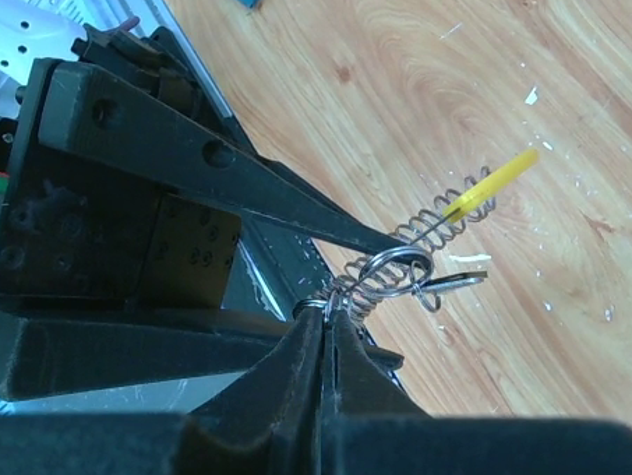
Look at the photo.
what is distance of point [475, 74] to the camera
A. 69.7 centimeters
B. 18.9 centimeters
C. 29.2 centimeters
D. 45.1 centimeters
D
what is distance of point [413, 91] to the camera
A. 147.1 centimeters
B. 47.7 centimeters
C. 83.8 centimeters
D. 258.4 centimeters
B
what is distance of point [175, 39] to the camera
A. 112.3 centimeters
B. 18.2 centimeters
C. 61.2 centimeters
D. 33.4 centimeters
C
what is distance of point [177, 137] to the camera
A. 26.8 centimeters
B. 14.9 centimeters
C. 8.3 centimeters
B
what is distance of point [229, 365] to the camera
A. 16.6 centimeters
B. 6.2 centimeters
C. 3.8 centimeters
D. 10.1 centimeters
A
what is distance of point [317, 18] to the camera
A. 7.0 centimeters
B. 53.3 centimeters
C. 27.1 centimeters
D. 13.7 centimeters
B
